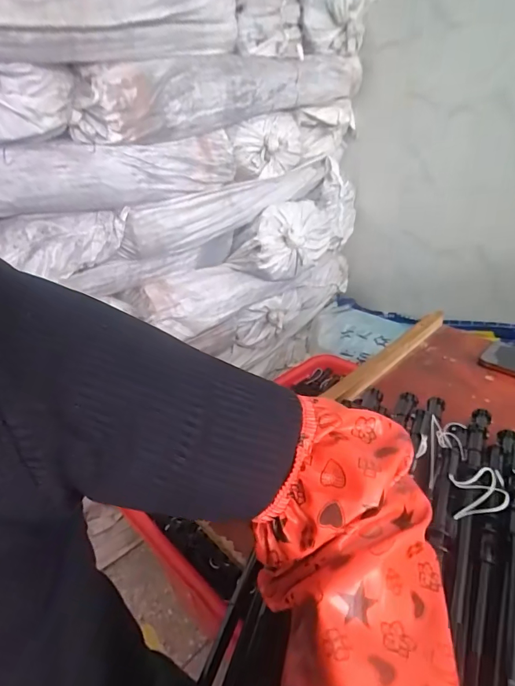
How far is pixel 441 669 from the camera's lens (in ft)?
0.65

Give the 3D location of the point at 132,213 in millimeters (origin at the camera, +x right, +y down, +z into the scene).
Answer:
(-282, -291, 958)

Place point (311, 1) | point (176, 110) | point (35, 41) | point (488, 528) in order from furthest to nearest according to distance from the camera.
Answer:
point (311, 1), point (176, 110), point (35, 41), point (488, 528)

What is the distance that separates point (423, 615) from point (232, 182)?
1.05 m

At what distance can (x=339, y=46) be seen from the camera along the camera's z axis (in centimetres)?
126.3

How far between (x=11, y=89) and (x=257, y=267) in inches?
26.07

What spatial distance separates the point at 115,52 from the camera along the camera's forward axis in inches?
33.66

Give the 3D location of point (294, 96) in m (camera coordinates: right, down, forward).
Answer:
(0.101, -0.669, 1.153)

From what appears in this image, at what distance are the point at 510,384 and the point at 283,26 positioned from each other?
1.12 m

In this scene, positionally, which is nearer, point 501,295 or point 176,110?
point 176,110

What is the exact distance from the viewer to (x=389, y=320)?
1.60m

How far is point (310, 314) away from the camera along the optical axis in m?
1.61

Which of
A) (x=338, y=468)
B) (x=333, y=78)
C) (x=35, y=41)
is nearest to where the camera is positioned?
(x=338, y=468)

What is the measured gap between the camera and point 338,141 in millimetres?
1358

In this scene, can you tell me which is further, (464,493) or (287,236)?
(287,236)

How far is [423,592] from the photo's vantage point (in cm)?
23.6

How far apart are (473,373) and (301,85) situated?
3.281 ft

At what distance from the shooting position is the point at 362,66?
1.30 m

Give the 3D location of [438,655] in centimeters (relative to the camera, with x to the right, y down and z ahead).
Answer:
(8.7, 15.0, 20.5)

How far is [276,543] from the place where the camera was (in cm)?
24.5

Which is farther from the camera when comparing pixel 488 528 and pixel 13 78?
pixel 13 78

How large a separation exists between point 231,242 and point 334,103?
52.5 centimetres

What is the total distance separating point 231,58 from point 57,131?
0.45 m
